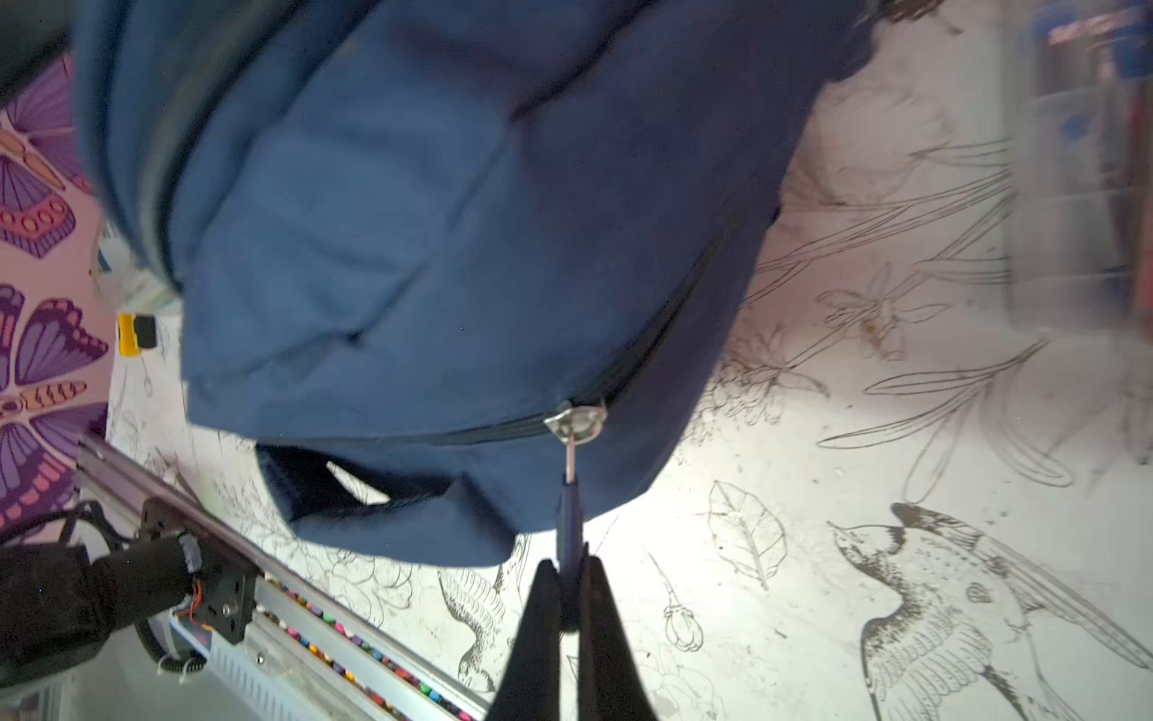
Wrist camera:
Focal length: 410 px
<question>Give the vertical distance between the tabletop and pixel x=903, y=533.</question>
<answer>0 millimetres</answer>
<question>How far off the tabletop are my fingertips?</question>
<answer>134 millimetres</answer>
